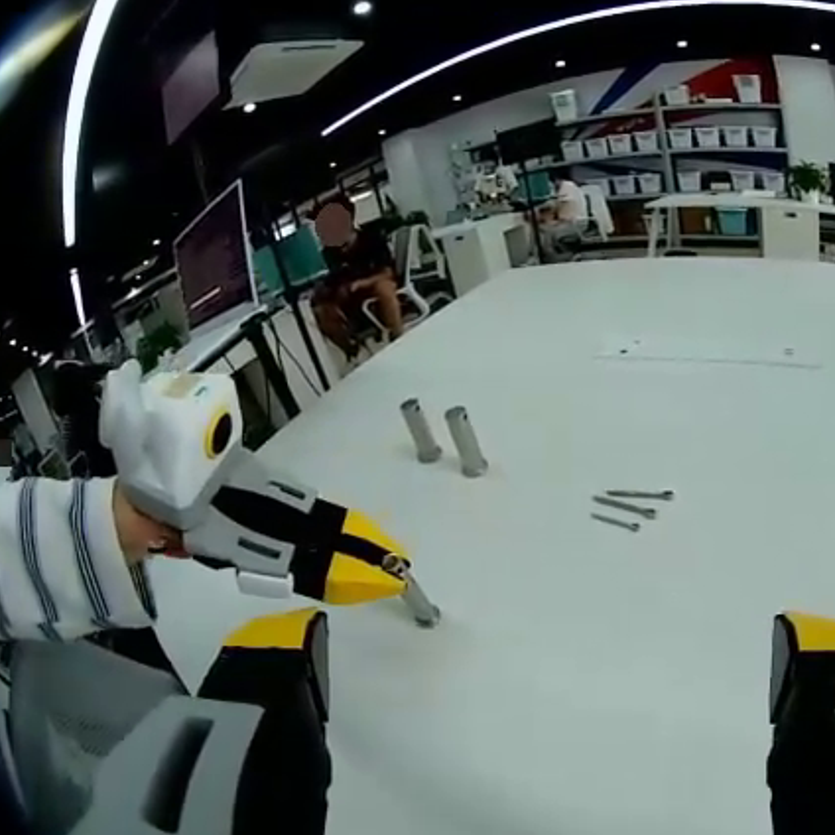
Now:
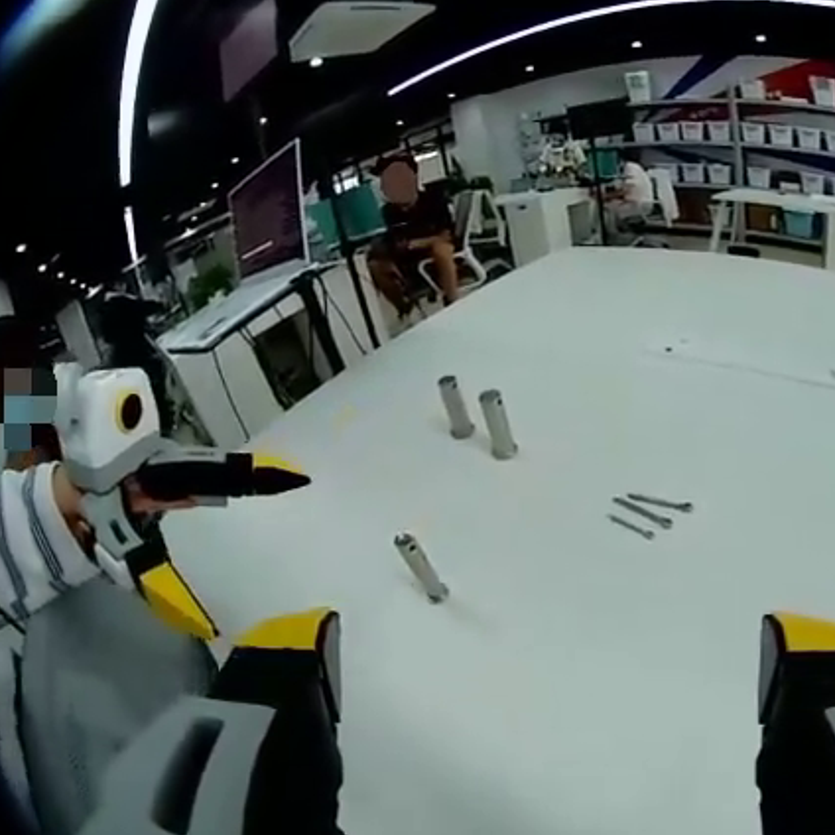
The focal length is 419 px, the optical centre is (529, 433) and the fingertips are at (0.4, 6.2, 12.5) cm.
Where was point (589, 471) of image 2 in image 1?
[563, 475]
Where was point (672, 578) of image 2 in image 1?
[660, 570]
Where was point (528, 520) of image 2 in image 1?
[510, 531]
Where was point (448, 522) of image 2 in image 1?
[430, 545]
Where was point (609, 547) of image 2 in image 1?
[594, 546]
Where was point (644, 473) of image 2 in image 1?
[617, 468]
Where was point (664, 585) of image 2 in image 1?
[657, 575]
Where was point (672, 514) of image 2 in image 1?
[654, 504]
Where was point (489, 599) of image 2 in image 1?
[481, 616]
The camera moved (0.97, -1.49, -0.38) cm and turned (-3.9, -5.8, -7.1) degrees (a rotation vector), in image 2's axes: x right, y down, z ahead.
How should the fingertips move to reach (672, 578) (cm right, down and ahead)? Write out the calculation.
In image 1: (660, 570)
Lens distortion: too large to triangulate
Depth by eye: about 25.7 cm
Right of the camera: about 9.6 cm
Down from the camera: about 9.7 cm
From the fingertips = (right, down, depth) - fingertips = (9.6, 9.7, 25.7) - (0.4, 6.2, 12.5) = (9.2, 3.5, 13.2) cm
Between the fingers? no
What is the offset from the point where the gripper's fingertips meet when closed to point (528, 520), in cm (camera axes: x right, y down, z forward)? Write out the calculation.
In image 1: (510, 531)
Lens distortion: small
Corrected for the turn = (510, 531) rotated by (3.9, 5.8, 7.1) degrees = (542, 501)
Disparity in y = 501 - 520 = -19 px
Pixels from centre = 501 - 433 = 68 px
Depth = (focal length * move down - pixels from centre * move ahead) / disparity = (419 * (-1.49) - 68 * (-0.38)) / (-19) = (-624.31 - (-25.84)) / (-19) = -598.47 / (-19) = 31.5 cm
Right of the camera: about 0.0 cm
Down from the camera: about 6.7 cm
From the fingertips = (right, down, depth) - fingertips = (0.0, 6.7, 31.5) - (0.4, 6.2, 12.5) = (-0.4, 0.5, 19.0) cm
Between the fingers? no
